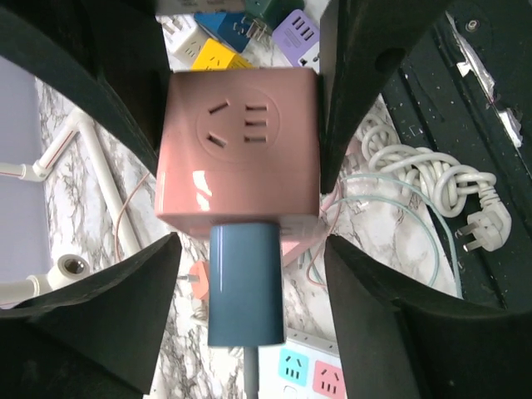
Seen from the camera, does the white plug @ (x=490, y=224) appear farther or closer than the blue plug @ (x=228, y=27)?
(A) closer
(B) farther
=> A
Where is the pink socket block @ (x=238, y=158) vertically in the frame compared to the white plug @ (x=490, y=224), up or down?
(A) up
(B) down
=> A
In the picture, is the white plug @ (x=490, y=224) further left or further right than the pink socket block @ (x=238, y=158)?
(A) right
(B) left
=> A
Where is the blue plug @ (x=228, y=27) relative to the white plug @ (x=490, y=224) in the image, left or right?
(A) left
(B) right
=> A
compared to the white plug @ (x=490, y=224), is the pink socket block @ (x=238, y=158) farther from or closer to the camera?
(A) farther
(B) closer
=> B
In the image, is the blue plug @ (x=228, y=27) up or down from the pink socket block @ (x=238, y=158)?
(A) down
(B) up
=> B
